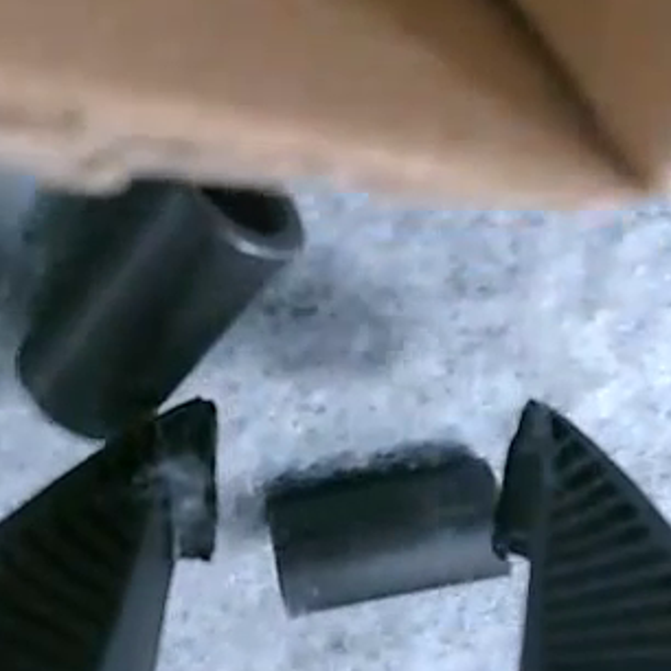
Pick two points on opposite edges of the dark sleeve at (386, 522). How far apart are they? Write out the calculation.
Physical span ≈ 1.9 cm
Opposite edges: (374, 459), (400, 594)
Apparent span = sqrt((400 - 374)^2 + (594 - 459)^2) = 137 px
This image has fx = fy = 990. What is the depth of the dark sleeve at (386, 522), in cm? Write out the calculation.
Distance = focal length * physical span / apparent span = 990 * 1.9 / 137 = 13.7 cm
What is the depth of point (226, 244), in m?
0.10
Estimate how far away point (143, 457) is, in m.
0.11
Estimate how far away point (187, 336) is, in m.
0.11
